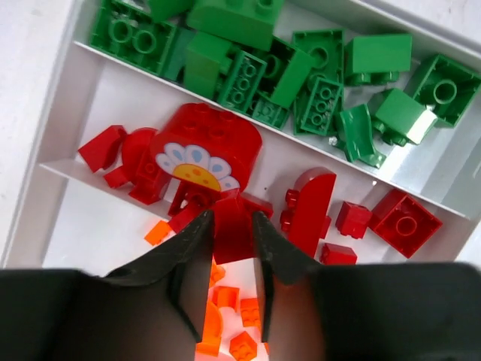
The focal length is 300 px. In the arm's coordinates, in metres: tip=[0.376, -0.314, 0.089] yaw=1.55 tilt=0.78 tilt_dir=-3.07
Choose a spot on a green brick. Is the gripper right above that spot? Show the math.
Green brick: pixel (376, 58)
Where the gripper would land: (231, 216)
Gap right in the picture ≈ 0.078 m
Gap up in the picture ≈ 0.083 m
Picture right, in the arm's axes = (cos(yaw), sin(yaw)) = (cos(1.55), sin(1.55)) = (0.021, 1.000)
Picture up, in the arm's axes = (-sin(yaw), cos(yaw)) = (-1.000, 0.021)
Move = gap right × picture right + gap up × picture up = 0.078 × (0.021, 1.000) + 0.083 × (-1.000, 0.021) = (-0.081, 0.080) m
Goal = tip + move = (0.376, -0.314) + (-0.081, 0.080) = (0.295, -0.234) m
Length of the move = √((-0.081)² + 0.080²) = 0.114 m
Lined up (within 0.02 m)? 0.114 ≥ 0.02, so no
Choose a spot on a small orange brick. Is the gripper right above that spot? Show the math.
Small orange brick: pixel (224, 296)
Where the gripper would land: (231, 216)
Gap right in the picture ≈ -0.015 m
Gap up in the picture ≈ -0.077 m
Picture right, in the arm's axes = (cos(yaw), sin(yaw)) = (cos(1.55), sin(1.55)) = (0.021, 1.000)
Picture up, in the arm's axes = (-sin(yaw), cos(yaw)) = (-1.000, 0.021)
Move = gap right × picture right + gap up × picture up = -0.015 × (0.021, 1.000) + (-0.077) × (-1.000, 0.021) = (0.077, -0.017) m
Goal = tip + move = (0.376, -0.314) + (0.077, -0.017) = (0.453, -0.331) m
Length of the move = √(0.077² + (-0.017)²) = 0.079 m
Lined up (within 0.02 m)? 0.079 ≥ 0.02, so no
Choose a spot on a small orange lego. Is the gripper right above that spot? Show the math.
Small orange lego: pixel (249, 304)
Where the gripper would land: (231, 216)
Gap right in the picture ≈ 0.005 m
Gap up in the picture ≈ -0.084 m
Picture right, in the arm's axes = (cos(yaw), sin(yaw)) = (cos(1.55), sin(1.55)) = (0.021, 1.000)
Picture up, in the arm's axes = (-sin(yaw), cos(yaw)) = (-1.000, 0.021)
Move = gap right × picture right + gap up × picture up = 0.005 × (0.021, 1.000) + (-0.084) × (-1.000, 0.021) = (0.084, 0.003) m
Goal = tip + move = (0.376, -0.314) + (0.084, 0.003) = (0.460, -0.311) m
Length of the move = √(0.084² + 0.003²) = 0.084 m
Lined up (within 0.02 m)? 0.084 ≥ 0.02, so no
